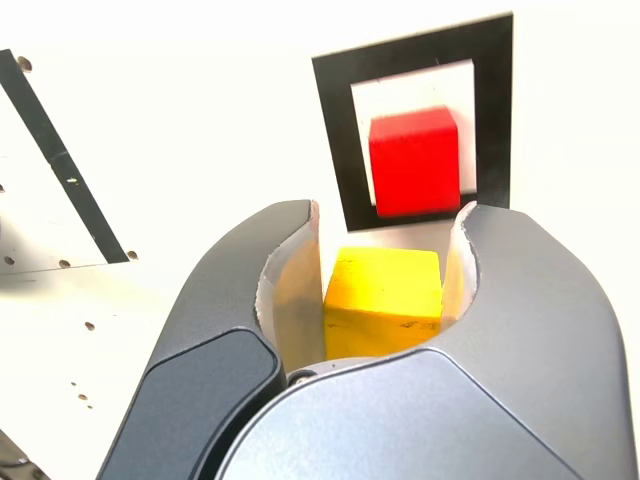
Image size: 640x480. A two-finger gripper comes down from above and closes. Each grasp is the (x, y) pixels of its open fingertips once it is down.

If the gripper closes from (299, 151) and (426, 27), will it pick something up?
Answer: No

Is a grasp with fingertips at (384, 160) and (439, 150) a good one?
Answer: No

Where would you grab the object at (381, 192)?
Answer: [[353, 164], [473, 146]]

